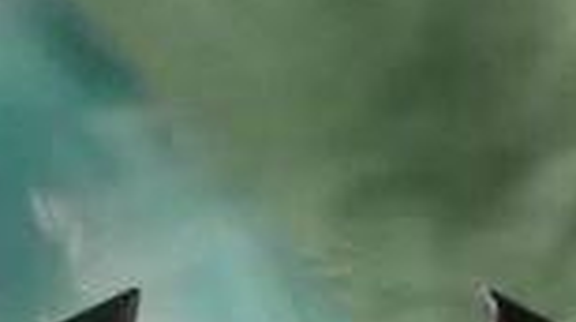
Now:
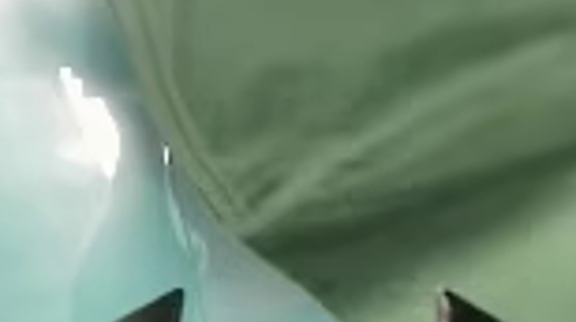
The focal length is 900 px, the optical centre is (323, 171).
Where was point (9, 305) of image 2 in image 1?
out of view
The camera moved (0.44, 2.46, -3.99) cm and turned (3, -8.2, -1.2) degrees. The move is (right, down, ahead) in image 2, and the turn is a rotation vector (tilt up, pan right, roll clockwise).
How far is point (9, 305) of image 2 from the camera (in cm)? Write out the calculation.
In image 1: out of view, so can't triangulate
Estimated depth ≈ 26.9 cm
